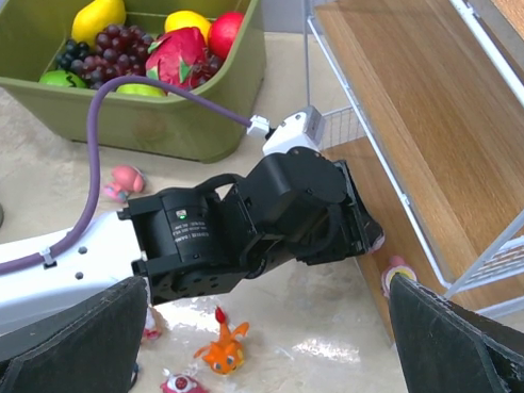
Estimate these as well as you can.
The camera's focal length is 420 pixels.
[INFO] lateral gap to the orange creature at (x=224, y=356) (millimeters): 49 left
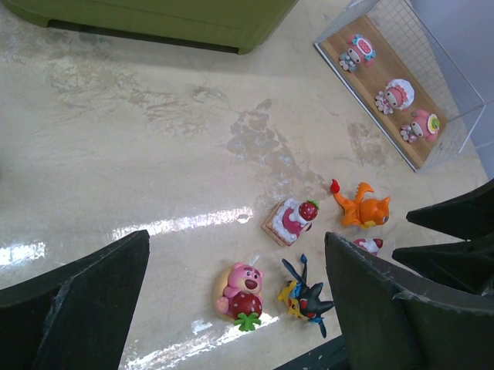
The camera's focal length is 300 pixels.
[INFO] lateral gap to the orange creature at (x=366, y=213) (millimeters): 163 right
